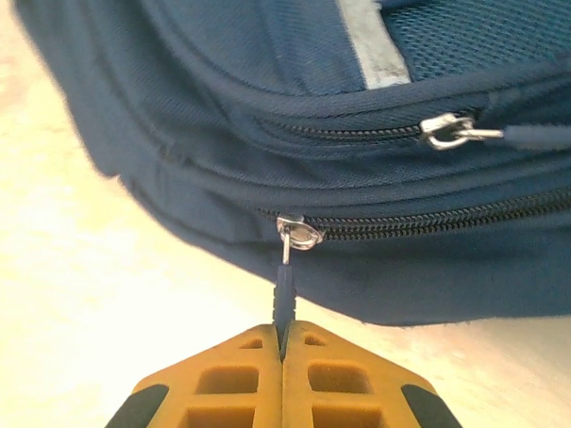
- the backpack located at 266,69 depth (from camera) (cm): 10.5
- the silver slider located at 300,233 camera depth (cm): 12.7
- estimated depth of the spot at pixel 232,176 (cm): 12.7
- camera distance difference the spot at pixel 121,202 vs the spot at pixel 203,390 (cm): 15.4
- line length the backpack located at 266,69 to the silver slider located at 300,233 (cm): 5.4
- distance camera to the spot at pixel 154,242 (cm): 21.3
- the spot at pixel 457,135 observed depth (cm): 9.8
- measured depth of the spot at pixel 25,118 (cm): 24.7
